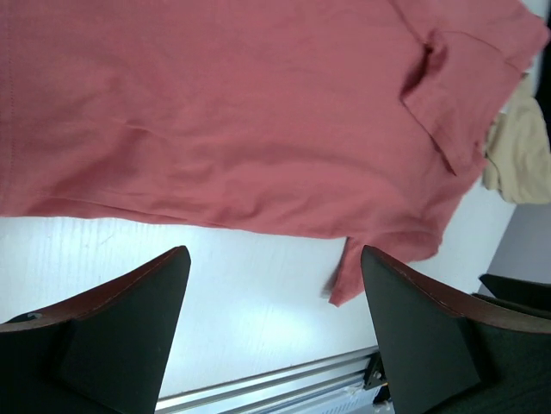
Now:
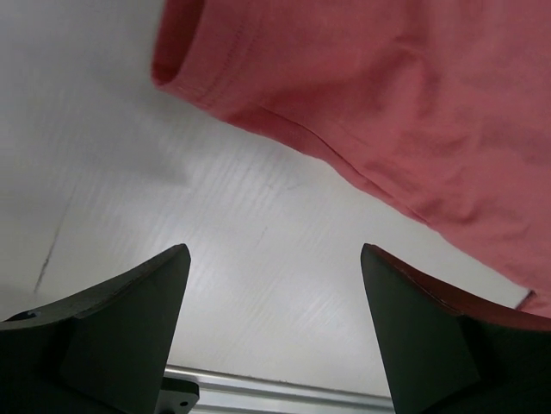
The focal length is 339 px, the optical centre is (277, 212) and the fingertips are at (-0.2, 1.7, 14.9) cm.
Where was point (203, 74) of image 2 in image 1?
out of view
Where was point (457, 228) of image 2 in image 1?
[250, 220]
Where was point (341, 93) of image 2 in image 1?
[103, 170]
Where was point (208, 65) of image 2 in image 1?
out of view
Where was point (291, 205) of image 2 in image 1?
[110, 253]
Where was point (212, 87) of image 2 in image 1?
out of view
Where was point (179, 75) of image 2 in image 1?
out of view
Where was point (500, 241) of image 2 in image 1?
[291, 216]
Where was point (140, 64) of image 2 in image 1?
out of view
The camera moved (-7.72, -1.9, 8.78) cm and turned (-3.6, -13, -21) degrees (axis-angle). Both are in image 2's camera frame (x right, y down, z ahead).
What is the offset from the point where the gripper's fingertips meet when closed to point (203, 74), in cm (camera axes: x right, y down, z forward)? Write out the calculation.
Same point in image 1: out of view, so can't triangulate
Estimated depth ≈ 13.2 cm
Right of the camera = (x - centre x) · depth / focal length = (203 - 277) · 13.2 / 339 = -2.9 cm
Down from the camera = (y - centre y) · depth / focal length = (74 - 212) · 13.2 / 339 = -5.4 cm
Offset = (right, down, depth) - fingertips = (-2.9, -5.4, 13.2) - (-0.2, 1.7, 14.9) = (-2.7, -7.1, -1.7) cm
Between the fingers? no
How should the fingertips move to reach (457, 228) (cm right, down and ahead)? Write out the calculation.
Same point in image 1: (250, 220)
Lens distortion: small
With the camera's turn undone = (250, 220) rotated by (3.6, 13, 21) degrees = (328, 203)
Disparity in x = 328 - 457 = -129 px
Pixels from centre = 328 - 277 = 51 px
Depth = (focal length · move right - pixels from centre · move ahead) / disparity = (339 · (-7.72) - 51 · 8.78) / (-129) = (-2617.08 - 447.78) / (-129) = -3064.86 / (-129) = 23.8 cm
Right of the camera = (x - centre x) · depth / focal length = (457 - 277) · 23.8 / 339 = 12.6 cm
Down from the camera = (y - centre y) · depth / focal length = (228 - 212) · 23.8 / 339 = 1.1 cm
Offset = (right, down, depth) - fingertips = (12.6, 1.1, 23.8) - (-0.2, 1.7, 14.9) = (12.8, -0.6, 8.9) cm
Between the fingers? no
